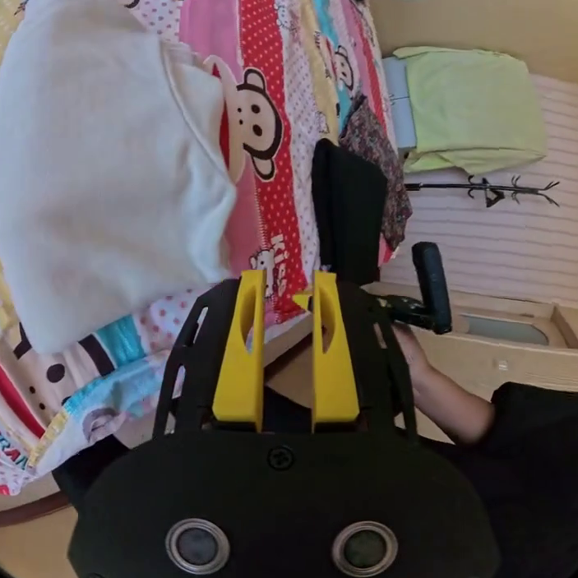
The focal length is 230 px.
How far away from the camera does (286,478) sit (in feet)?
0.144

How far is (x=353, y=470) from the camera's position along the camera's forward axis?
0.045 metres

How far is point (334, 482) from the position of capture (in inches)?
1.68

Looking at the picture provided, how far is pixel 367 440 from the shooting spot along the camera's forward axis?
1.99 inches

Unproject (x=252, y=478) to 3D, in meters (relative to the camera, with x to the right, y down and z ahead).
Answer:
(-0.009, 0.045, 0.043)

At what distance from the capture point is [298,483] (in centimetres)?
4.3

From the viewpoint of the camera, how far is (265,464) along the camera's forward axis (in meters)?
0.047

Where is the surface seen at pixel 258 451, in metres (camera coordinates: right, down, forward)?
(-0.008, 0.040, 0.049)

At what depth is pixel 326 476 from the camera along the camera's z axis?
0.144 ft

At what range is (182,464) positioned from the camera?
0.146 ft

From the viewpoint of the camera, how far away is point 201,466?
4.5cm
